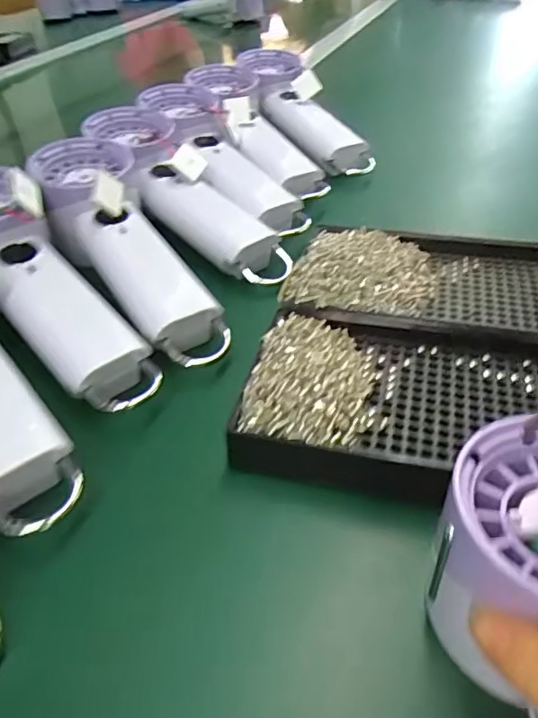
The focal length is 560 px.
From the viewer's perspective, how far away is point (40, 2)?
1183mm

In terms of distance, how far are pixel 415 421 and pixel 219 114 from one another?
301mm

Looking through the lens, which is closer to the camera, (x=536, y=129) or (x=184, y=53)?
(x=184, y=53)

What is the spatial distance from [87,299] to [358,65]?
0.999 metres

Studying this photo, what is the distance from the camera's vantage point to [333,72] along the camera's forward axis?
42.06 inches

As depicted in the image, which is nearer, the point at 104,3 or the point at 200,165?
the point at 200,165

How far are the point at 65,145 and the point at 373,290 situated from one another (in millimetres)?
223

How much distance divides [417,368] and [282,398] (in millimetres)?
70

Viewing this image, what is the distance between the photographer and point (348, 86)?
111.5cm

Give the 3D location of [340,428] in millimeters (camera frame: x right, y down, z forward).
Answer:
(29, 28, 229)

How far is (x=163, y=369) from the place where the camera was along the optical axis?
0.273m

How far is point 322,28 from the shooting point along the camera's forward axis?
2213 mm

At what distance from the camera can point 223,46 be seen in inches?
41.32

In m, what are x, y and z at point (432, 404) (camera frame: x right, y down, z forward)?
(0.070, 0.019, 0.240)

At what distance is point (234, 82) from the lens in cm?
49.2

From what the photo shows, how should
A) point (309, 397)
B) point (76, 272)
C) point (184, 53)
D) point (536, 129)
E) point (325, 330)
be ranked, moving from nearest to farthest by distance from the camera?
point (309, 397) < point (325, 330) < point (76, 272) < point (184, 53) < point (536, 129)

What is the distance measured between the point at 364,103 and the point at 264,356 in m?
1.090

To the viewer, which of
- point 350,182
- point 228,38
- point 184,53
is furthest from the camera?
point 184,53

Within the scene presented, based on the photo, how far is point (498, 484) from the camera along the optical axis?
0.167 meters

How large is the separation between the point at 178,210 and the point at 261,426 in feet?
0.650

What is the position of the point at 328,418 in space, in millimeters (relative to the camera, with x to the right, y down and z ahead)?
(24, 24, 229)

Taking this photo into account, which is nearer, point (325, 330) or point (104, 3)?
point (325, 330)

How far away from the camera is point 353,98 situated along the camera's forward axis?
115.6cm
